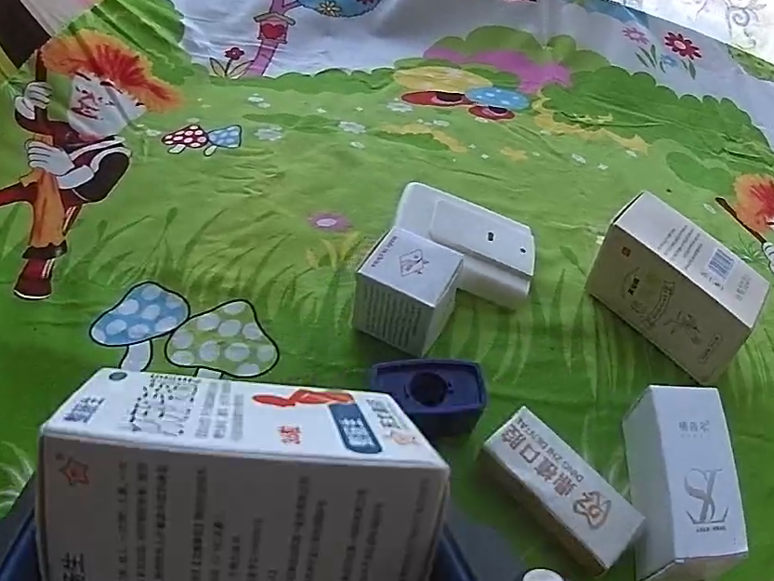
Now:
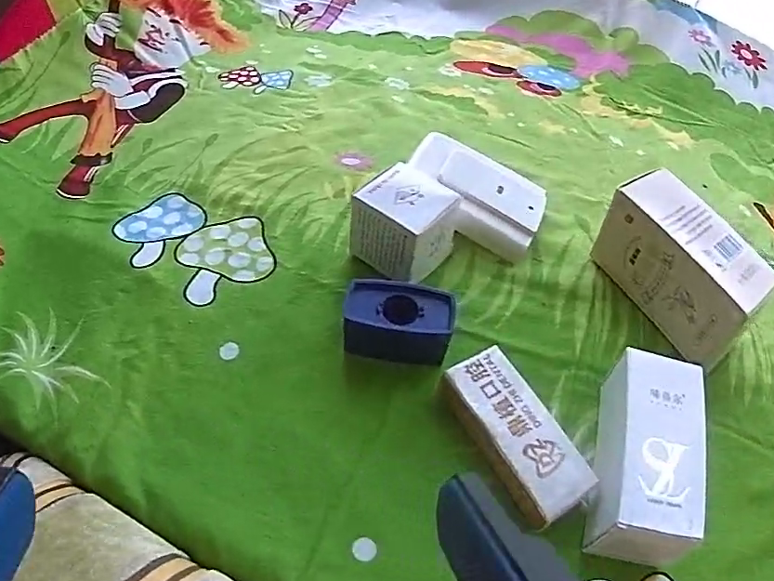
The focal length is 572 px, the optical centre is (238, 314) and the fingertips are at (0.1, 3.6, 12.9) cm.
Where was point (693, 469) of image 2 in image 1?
[729, 490]
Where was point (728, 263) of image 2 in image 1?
[724, 280]
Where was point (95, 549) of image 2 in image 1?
out of view
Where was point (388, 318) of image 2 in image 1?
[419, 400]
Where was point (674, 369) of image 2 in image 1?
[694, 397]
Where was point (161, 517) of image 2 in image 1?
out of view
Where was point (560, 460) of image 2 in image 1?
[607, 508]
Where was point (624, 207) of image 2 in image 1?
[620, 240]
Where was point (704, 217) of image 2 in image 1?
[694, 236]
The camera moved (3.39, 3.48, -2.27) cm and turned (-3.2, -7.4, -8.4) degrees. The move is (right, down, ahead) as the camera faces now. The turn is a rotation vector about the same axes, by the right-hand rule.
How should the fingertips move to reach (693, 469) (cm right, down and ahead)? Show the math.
In image 1: (729, 490)
Lens distortion: too large to triangulate
Depth by eye ≈ 16.3 cm
Right of the camera ≈ 17.6 cm
Down from the camera ≈ 6.0 cm
Offset = (right, down, depth) − fingertips = (17.6, 6.0, 16.3) − (0.1, 3.6, 12.9) = (17.5, 2.4, 3.4) cm
Between the fingers? no
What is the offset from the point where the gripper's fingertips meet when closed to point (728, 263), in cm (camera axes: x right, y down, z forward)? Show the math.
In image 1: (724, 280)
Lens distortion: too large to triangulate
Depth by eye ≈ 19.9 cm
Right of the camera ≈ 23.7 cm
Down from the camera ≈ -2.4 cm
Offset = (right, down, depth) − fingertips = (23.7, -2.4, 19.9) − (0.1, 3.6, 12.9) = (23.6, -6.0, 7.0) cm
Between the fingers? no
